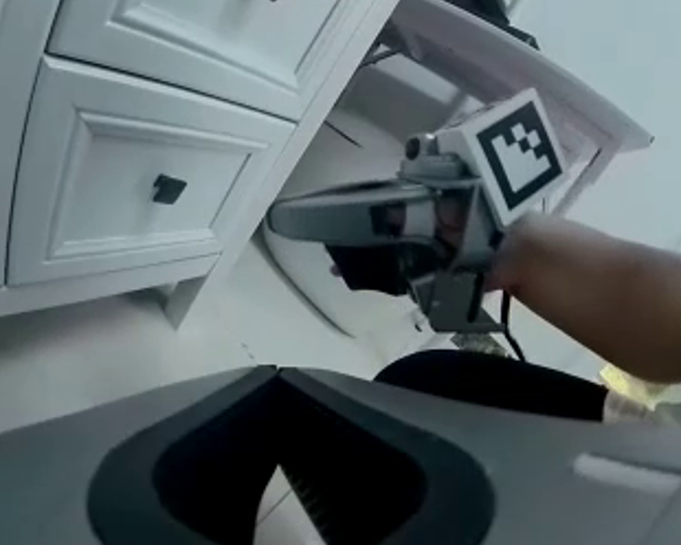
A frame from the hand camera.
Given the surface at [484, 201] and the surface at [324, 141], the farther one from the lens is the surface at [324, 141].
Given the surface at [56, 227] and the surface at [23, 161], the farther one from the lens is the surface at [56, 227].
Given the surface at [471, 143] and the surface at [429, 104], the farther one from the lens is the surface at [429, 104].
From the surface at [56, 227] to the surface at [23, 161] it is 8 cm.
